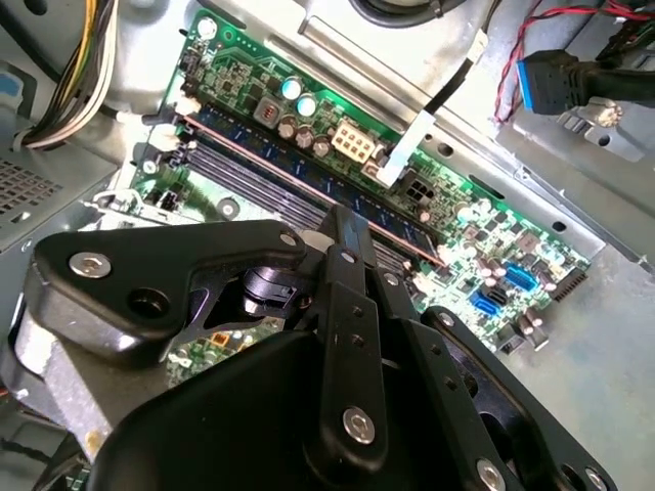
How much more distant than the spot at (215, 129) is the spot at (620, 257), in cm? Just the number.
Answer: 5.8
How much more distant than the spot at (351, 413) is the spot at (312, 107), in cm? Just the number.
Answer: 12.0
how far is the spot at (215, 129) from the spot at (497, 106) in real life
Report lengths in cm. Just the number.
Answer: 13.9
What's the distance between the spot at (351, 413) and the spot at (312, 107), in cm? Just the number.
Answer: 14.9
Range to the spot at (285, 187), in cm? Just the number.
Answer: 20.8
Estimate how far from the lens the spot at (497, 106) is. Report lengths in cm. Just the number.
Answer: 20.3
Now find how far the spot at (285, 187) is from the spot at (134, 194). Report lengths in cm. Just the number.
Answer: 7.3
